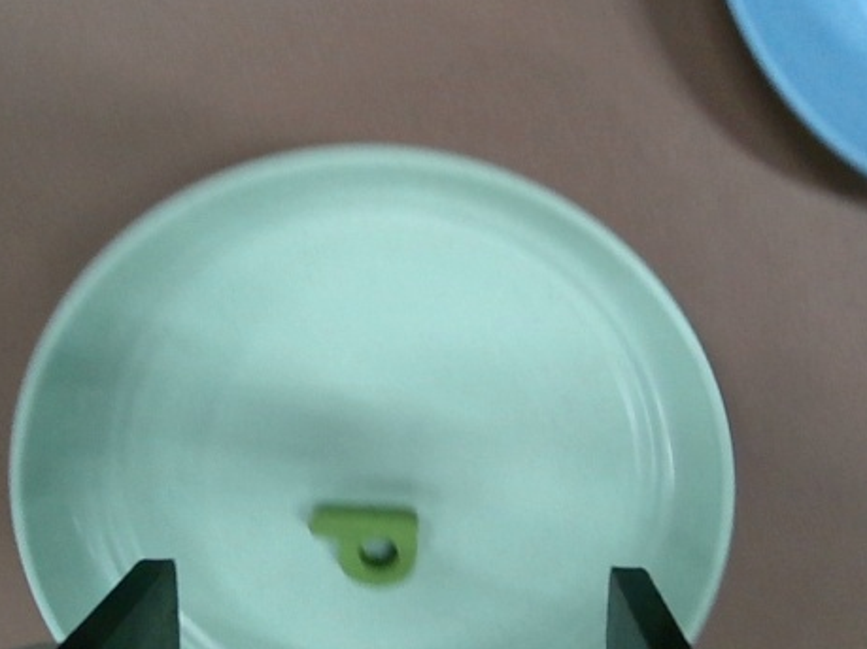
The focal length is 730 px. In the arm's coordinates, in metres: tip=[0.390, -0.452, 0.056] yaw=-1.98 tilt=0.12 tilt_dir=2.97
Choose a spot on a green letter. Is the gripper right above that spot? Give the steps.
Green letter: at (369, 540)
Going straight down, the gripper lands at: (400, 495)
Offset right in the picture ≈ -0.010 m
Offset up in the picture ≈ -0.014 m
Picture right, in the arm's axes = (cos(yaw), sin(yaw)) = (cos(-1.98), sin(-1.98)) = (-0.398, -0.917)
Picture up, in the arm's axes = (-sin(yaw), cos(yaw)) = (0.917, -0.398)
Move = offset right · picture right + offset up · picture up = -0.010 · (-0.398, -0.917) + (-0.014) · (0.917, -0.398) = (-0.009, 0.015) m
Target = tip + move = (0.390, -0.452) + (-0.009, 0.015) = (0.381, -0.437) m
Distance to move = √((-0.009)² + 0.015²) = 0.017 m
Lined up (within 0.02 m)? 0.017 < 0.02, so yes
